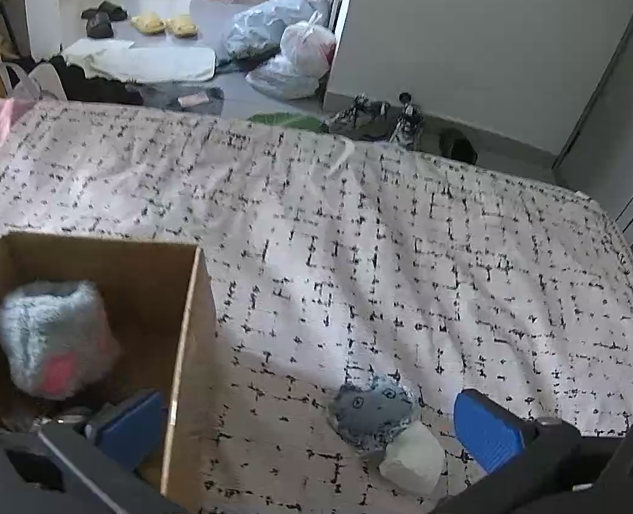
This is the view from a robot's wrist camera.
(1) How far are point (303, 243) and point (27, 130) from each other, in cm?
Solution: Approximately 38.4 centimeters
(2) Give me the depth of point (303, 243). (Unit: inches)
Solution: Approximately 16.8 inches
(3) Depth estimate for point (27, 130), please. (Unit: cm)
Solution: Approximately 47.3 centimeters
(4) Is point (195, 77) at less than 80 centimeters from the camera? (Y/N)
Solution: N
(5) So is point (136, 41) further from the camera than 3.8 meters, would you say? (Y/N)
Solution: N
